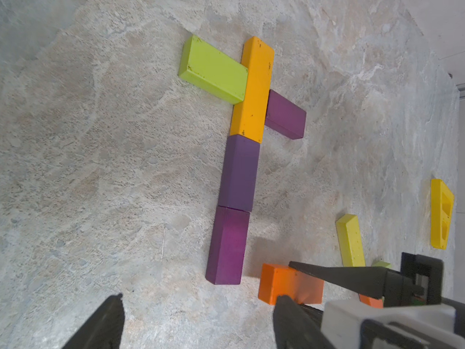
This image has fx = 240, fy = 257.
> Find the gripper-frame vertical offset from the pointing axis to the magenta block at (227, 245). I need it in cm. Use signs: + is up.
-6
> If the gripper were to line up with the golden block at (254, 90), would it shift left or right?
right
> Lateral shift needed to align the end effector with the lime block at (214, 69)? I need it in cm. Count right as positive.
1
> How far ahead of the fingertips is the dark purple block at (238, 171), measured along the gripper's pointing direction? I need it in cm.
12
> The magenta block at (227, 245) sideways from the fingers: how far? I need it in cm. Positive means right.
2
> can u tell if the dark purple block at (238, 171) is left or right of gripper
right
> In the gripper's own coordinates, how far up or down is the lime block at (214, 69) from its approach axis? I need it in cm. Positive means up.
6
